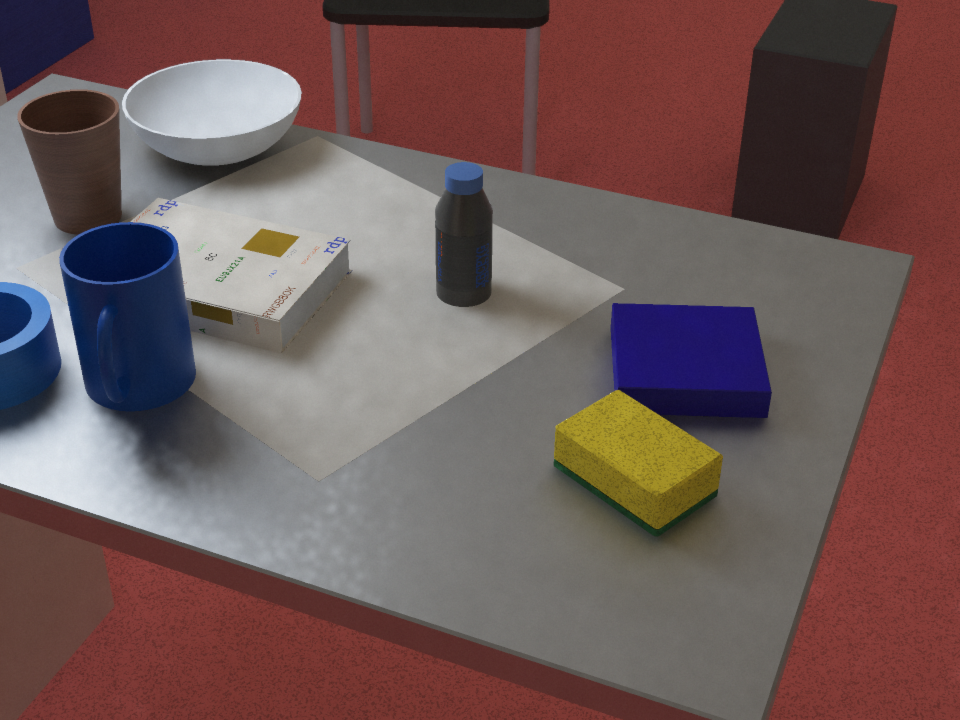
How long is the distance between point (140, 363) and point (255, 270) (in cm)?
15.6

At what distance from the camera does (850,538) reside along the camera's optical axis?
2178mm

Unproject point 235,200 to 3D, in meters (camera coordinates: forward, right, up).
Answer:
(1.287, -0.225, 0.147)

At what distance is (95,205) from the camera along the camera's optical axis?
1221mm

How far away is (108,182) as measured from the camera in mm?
1217

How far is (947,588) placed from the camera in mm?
2093

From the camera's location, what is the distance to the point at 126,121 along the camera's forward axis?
1.413 meters

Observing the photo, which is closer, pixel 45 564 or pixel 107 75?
pixel 45 564

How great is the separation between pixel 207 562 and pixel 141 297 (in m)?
0.196

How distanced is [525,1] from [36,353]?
1.861 meters

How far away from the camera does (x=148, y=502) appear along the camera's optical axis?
3.142 ft

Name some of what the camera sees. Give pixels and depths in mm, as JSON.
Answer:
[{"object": "box", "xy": [690, 359], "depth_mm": 1052}, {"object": "bottle", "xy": [463, 238], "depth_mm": 1111}]

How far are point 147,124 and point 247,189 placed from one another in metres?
0.140

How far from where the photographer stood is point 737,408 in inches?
40.61

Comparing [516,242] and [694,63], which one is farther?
[694,63]

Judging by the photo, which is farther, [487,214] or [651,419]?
[487,214]

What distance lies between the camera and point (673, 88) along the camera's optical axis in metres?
3.457

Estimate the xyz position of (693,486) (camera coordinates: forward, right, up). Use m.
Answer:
(0.935, 0.143, -0.085)
